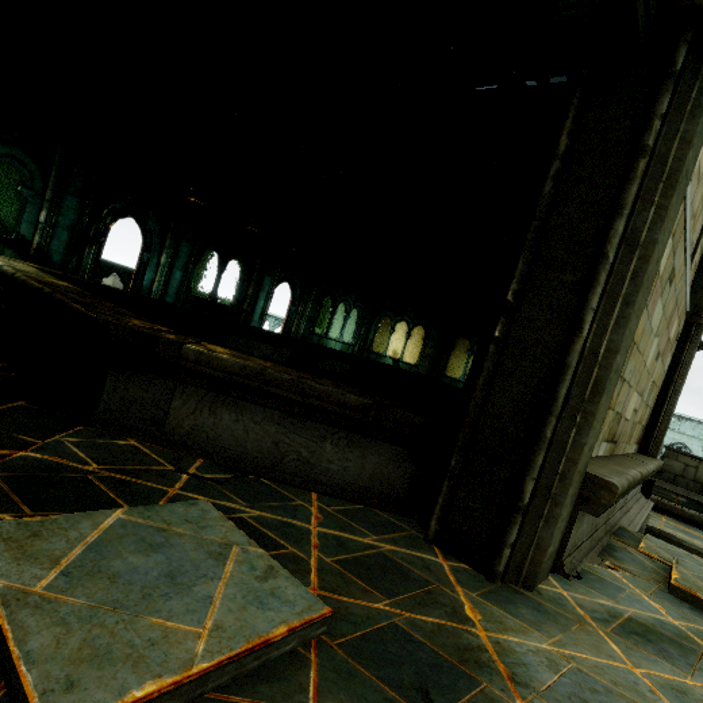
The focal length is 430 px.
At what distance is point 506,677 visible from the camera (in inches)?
75.7

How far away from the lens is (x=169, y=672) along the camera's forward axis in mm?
1313

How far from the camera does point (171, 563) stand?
72.7 inches

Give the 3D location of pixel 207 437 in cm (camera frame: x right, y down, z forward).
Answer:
(-118, 72, 357)

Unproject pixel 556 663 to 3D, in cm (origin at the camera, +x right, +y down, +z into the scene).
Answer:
(106, 162, 214)

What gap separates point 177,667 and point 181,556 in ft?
2.03

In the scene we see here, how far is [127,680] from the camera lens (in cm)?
125

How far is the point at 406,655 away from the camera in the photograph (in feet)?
6.14

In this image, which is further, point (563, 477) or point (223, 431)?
point (223, 431)

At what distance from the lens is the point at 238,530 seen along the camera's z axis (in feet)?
7.50

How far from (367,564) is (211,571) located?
104 cm

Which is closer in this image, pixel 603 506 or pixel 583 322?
pixel 583 322

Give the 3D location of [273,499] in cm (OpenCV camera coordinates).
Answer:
(-56, 107, 309)

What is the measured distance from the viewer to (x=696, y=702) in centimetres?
217

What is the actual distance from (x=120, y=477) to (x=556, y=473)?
2.83 m

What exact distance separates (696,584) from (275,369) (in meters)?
4.22

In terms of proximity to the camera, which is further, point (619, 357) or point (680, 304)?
point (680, 304)

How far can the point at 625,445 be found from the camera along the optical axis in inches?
273

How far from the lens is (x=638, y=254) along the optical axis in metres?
2.83

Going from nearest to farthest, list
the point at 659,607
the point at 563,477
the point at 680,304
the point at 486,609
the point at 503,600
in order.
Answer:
the point at 486,609
the point at 503,600
the point at 563,477
the point at 659,607
the point at 680,304

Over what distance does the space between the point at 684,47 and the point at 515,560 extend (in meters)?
3.46

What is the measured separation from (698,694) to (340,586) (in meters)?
2.06

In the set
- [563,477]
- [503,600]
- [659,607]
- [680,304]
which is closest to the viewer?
[503,600]
